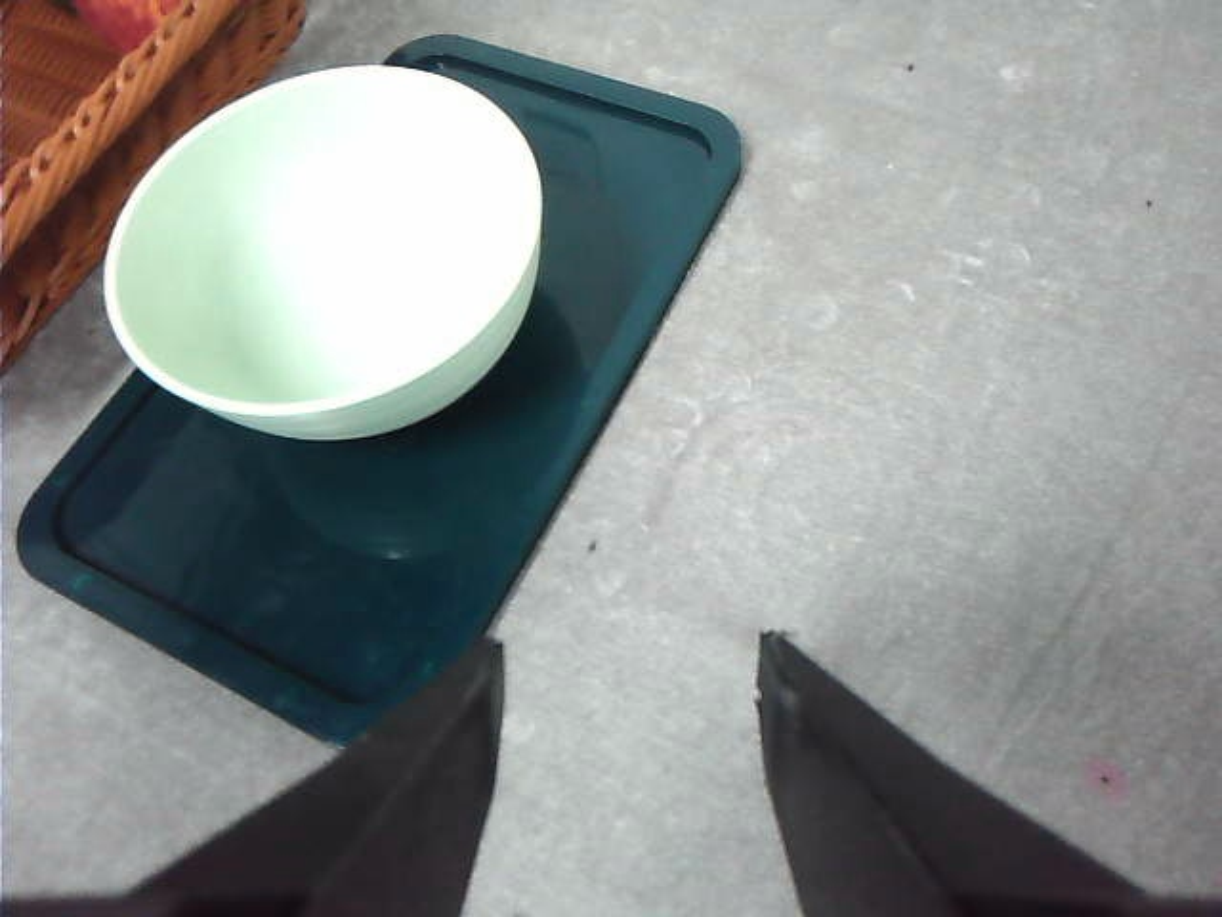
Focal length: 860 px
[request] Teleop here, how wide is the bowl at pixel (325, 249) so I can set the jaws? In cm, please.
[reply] About 13.4 centimeters.
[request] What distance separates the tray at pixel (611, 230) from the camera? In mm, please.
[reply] About 328 millimeters.
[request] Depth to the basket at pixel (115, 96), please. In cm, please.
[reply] About 29.8 centimeters.
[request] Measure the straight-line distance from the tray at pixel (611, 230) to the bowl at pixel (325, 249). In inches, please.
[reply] About 4.1 inches.
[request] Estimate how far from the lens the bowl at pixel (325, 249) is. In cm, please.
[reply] About 31.3 centimeters.
